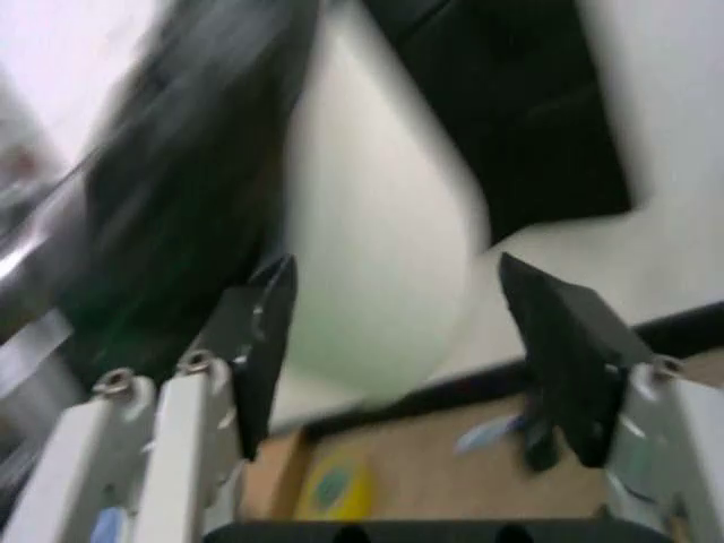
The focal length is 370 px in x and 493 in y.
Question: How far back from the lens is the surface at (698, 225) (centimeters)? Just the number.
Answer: 41.7

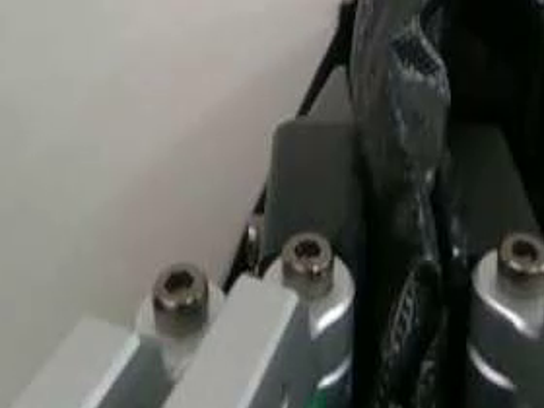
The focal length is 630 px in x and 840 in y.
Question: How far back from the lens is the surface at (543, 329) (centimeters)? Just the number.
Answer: 8.1

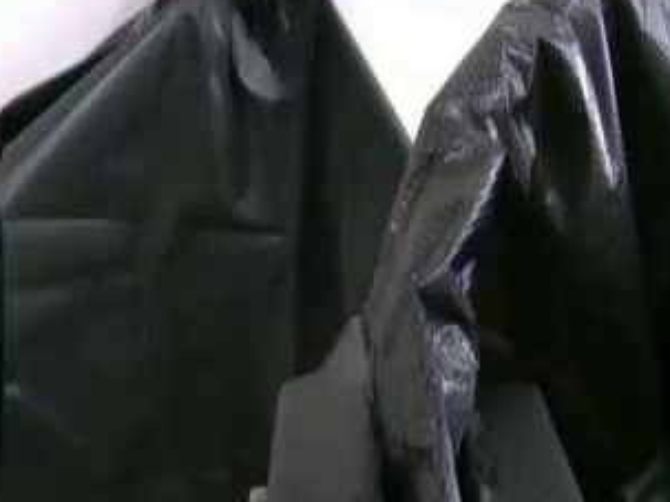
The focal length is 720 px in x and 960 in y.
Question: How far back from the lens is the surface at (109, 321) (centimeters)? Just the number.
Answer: 37.6

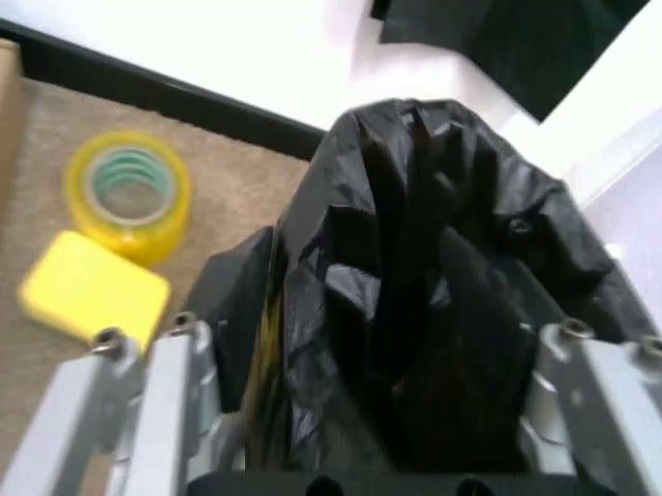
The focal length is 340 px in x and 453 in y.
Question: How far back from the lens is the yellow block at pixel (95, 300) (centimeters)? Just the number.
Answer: 30.7

